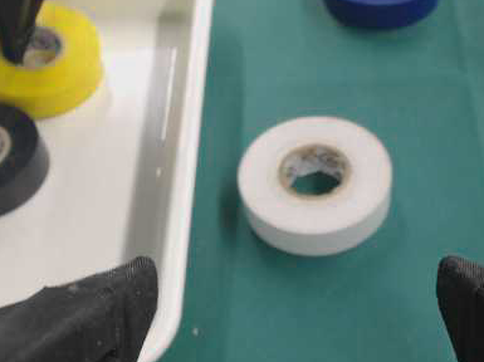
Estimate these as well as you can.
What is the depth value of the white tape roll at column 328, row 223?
37.7 cm
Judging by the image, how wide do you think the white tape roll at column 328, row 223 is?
7.3 cm
